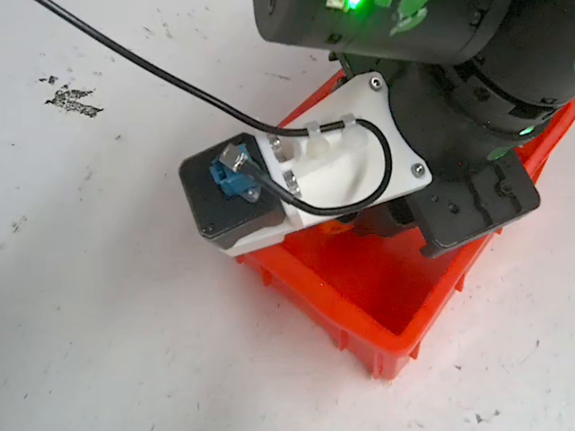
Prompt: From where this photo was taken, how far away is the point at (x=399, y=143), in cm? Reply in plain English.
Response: Looking through the camera, the point at (x=399, y=143) is about 21.7 cm away.

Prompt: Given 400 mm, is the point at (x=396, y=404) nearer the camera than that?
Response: yep

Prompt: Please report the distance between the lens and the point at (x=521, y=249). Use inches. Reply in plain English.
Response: Relative to the camera, the point at (x=521, y=249) sits at a depth of 12.7 in.

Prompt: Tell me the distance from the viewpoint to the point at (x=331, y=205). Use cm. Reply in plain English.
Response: The point at (x=331, y=205) lies at roughly 21.4 cm from the camera.

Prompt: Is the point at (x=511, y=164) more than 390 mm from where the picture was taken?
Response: nope

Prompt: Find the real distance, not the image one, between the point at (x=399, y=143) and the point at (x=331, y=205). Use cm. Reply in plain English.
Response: Between the point at (x=399, y=143) and the point at (x=331, y=205), the distance is 3.8 cm.

